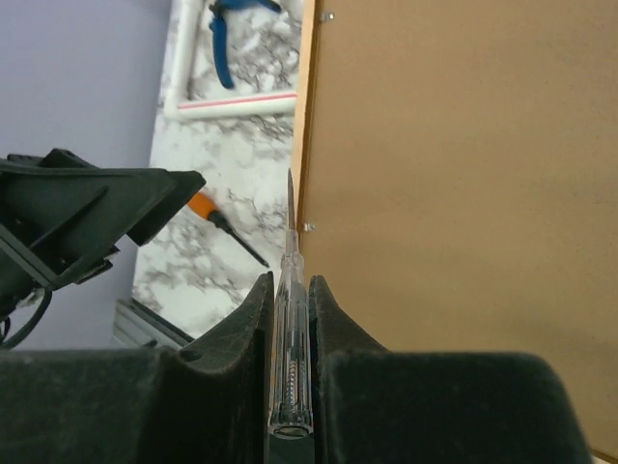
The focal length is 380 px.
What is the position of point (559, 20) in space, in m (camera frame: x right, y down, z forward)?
(0.153, -0.132, 0.231)

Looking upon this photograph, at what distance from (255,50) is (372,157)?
269mm

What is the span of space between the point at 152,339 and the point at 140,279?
0.110 meters

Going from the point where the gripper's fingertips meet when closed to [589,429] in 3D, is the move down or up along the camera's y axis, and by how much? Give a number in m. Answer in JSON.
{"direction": "down", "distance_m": 0.101}

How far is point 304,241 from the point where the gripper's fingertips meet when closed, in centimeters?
23.5

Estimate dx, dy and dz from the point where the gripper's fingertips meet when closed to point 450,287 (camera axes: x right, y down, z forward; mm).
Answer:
(111, 20, 137)

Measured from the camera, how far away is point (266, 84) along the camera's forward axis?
1.548 ft

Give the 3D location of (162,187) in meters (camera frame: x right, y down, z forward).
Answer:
(-0.083, -0.027, 0.210)

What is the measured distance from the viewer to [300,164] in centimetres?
37.1

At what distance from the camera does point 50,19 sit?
573 mm

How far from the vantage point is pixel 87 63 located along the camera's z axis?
2.023 feet

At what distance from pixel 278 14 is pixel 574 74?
1.167 ft

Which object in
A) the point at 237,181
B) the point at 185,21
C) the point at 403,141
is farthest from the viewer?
the point at 185,21

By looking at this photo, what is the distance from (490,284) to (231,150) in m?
0.371

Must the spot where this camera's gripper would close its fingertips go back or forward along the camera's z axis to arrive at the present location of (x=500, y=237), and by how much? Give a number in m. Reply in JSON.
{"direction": "forward", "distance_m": 0.111}

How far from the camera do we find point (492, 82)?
25.9 cm

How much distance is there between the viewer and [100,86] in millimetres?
635

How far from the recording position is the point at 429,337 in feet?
0.981

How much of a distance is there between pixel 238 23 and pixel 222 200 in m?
0.246

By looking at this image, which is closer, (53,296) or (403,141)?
(403,141)

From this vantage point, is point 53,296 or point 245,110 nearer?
point 245,110

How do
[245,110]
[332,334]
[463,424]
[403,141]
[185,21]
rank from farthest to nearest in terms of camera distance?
[185,21]
[245,110]
[403,141]
[332,334]
[463,424]

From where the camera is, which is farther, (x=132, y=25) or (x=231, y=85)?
(x=132, y=25)

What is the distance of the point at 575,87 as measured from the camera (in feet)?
0.745

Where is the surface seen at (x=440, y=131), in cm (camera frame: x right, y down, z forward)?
(9.8, -7.8, 28.6)

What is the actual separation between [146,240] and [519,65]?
0.983 ft

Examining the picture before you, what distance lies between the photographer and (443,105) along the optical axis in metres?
0.283
